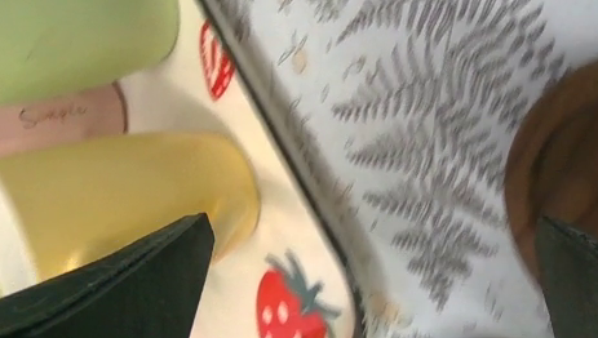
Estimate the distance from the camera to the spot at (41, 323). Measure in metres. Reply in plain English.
It's roughly 0.082 meters from the lens.

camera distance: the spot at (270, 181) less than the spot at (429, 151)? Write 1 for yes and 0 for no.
0

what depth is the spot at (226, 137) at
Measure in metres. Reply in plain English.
Around 0.287 meters.

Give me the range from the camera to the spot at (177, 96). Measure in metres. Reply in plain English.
Close to 0.315 meters.

